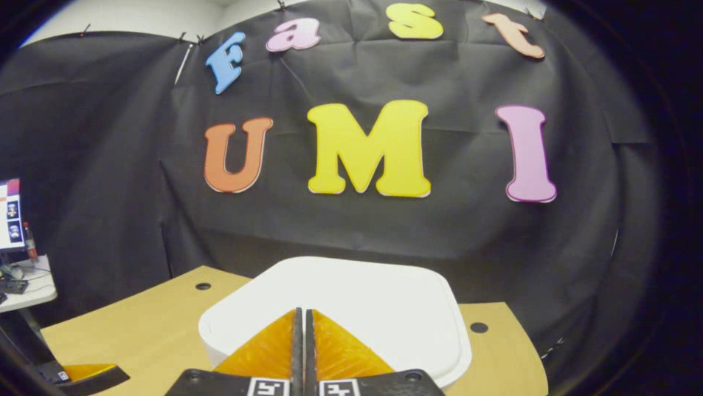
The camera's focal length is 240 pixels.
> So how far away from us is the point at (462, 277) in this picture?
Depth: 57.9 cm.
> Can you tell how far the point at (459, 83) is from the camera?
55.5 cm from the camera.
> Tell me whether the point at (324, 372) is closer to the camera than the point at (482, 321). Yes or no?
Yes
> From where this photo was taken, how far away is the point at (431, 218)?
Looks like 59.1 cm.
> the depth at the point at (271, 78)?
I'd estimate 69.9 cm.
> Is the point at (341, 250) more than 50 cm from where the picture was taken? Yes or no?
Yes
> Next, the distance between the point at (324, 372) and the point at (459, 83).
About 74.1 cm.
